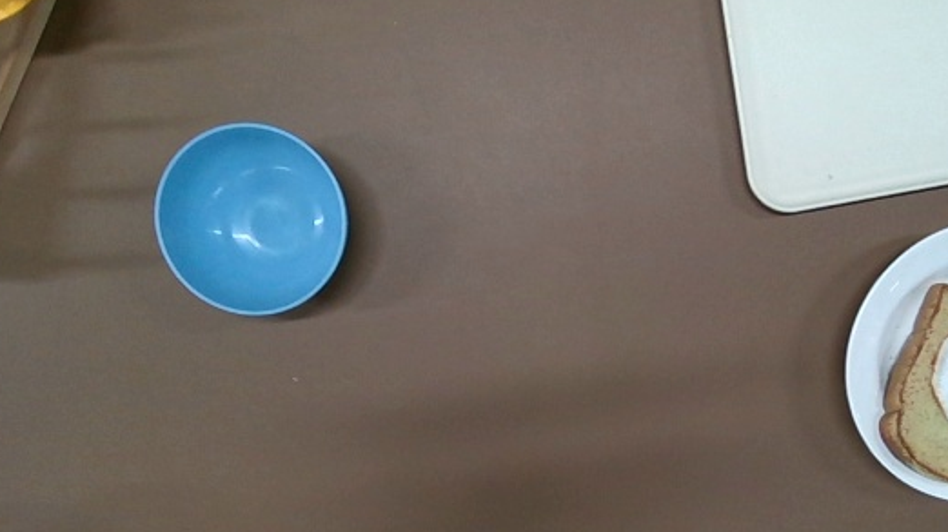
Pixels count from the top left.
direction to move the blue bowl seen at (249, 204) to reach the cream bear tray seen at (930, 33), left or right: right
The blue bowl seen at (249, 204) is the target; the vertical direction the cream bear tray seen at (930, 33) needs to travel in the image is down.
